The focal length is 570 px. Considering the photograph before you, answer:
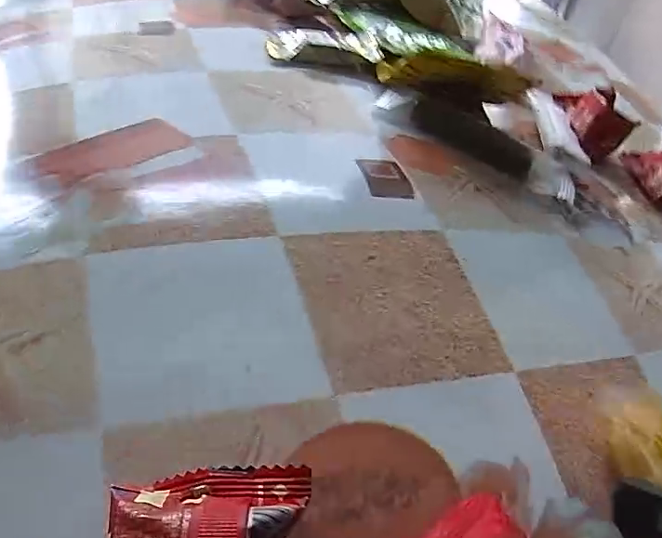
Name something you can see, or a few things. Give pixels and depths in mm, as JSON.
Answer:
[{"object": "yellow packet", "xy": [649, 444], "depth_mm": 153}, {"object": "checkered table", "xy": [193, 314], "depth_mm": 165}]

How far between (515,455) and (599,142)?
21.7cm

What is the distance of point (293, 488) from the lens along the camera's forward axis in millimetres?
115

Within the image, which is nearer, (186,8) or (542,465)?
(542,465)

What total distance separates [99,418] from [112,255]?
6.0 centimetres

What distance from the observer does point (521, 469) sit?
156mm

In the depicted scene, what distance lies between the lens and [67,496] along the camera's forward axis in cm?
11.9

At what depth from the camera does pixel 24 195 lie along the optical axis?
0.619ft

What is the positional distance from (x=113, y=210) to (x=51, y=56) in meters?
0.142

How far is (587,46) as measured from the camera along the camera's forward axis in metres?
0.476

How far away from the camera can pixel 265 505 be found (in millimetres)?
108

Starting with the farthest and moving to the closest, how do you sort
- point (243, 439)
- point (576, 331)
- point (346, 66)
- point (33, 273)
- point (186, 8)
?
point (186, 8), point (346, 66), point (576, 331), point (33, 273), point (243, 439)

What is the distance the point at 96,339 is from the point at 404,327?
94 millimetres

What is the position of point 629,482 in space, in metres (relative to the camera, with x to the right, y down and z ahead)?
(0.091, 0.053, 0.143)

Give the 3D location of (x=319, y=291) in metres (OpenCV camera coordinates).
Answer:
(-0.004, 0.007, 0.182)

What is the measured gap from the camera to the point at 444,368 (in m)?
0.173

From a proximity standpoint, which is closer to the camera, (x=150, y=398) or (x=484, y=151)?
(x=150, y=398)

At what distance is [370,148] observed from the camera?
0.248m
